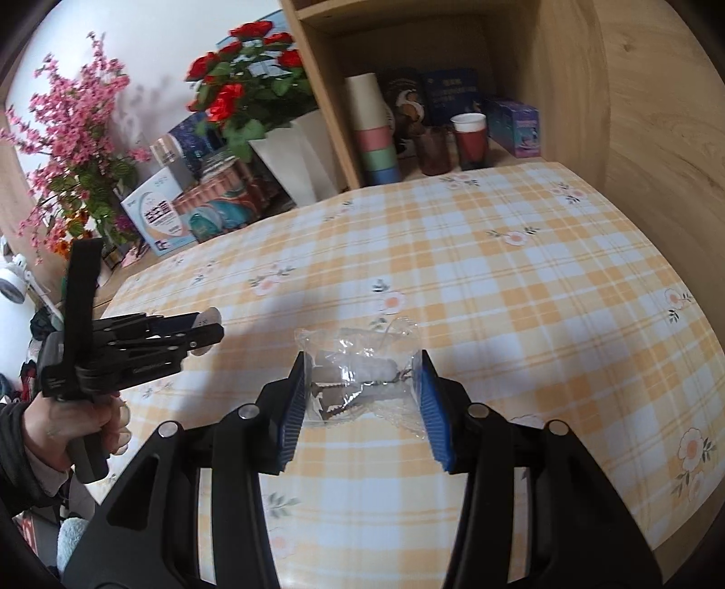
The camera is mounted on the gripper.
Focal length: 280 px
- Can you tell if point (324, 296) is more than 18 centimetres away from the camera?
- yes
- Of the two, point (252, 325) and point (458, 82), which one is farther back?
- Of point (252, 325) and point (458, 82), the one farther from the camera is point (458, 82).
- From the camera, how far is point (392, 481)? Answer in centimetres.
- From the lens, point (392, 481) is about 15.8 centimetres away.
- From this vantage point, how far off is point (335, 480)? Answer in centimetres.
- Relative to the camera, point (335, 480) sits at a depth of 16.7 centimetres.
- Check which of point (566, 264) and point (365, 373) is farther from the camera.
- Between point (566, 264) and point (365, 373), the object deeper in the scene is point (566, 264).
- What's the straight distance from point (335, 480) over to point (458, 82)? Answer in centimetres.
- Point (335, 480) and point (458, 82) sit about 80.1 centimetres from each other.
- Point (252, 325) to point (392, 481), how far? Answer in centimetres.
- The straight-line distance between point (252, 325) and point (392, 481) is 23.4 centimetres.
